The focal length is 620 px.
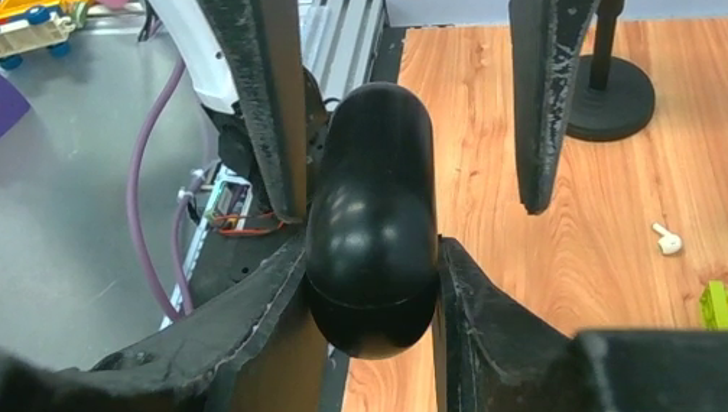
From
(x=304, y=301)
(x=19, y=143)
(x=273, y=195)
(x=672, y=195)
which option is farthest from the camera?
(x=19, y=143)

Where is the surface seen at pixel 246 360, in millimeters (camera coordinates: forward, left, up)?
(77, 14, -19)

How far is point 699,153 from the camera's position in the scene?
1.759 ft

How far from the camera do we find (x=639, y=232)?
1.652 feet

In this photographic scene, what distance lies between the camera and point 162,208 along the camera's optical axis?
617 millimetres

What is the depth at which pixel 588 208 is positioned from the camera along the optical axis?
0.527 metres

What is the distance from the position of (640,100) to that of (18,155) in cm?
66.0

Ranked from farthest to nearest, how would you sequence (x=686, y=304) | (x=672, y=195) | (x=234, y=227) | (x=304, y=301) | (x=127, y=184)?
1. (x=127, y=184)
2. (x=234, y=227)
3. (x=672, y=195)
4. (x=686, y=304)
5. (x=304, y=301)

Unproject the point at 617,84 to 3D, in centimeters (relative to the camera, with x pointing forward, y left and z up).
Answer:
(57.9, -24.6, 11.7)

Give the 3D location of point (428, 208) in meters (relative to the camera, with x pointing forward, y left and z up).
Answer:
(0.114, -0.012, 0.000)

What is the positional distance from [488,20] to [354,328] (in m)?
0.721

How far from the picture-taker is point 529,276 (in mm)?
500

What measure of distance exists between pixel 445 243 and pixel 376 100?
1.36 inches

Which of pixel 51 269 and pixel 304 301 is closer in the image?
pixel 304 301

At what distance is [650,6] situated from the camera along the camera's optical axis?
0.701 m

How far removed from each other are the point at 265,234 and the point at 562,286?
0.867ft

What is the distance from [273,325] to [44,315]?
550mm

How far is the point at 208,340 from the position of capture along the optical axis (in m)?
0.086

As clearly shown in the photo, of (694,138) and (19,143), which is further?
(19,143)

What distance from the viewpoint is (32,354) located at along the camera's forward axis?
0.546m

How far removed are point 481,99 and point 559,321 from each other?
254 millimetres

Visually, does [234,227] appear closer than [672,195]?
No

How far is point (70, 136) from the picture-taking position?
27.83 inches
